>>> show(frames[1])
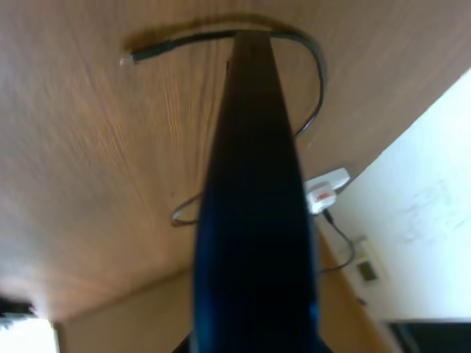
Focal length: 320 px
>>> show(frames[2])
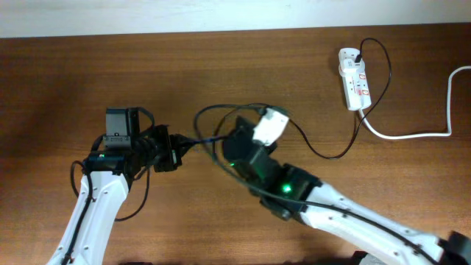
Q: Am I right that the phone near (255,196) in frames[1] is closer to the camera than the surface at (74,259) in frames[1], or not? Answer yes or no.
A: yes
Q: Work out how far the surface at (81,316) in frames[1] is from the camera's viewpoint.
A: 89.3 centimeters
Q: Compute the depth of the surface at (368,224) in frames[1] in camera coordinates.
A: 81.1 centimeters
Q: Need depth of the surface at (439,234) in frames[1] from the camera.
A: 60.0 centimeters
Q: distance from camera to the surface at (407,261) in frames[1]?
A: 71.5 centimeters
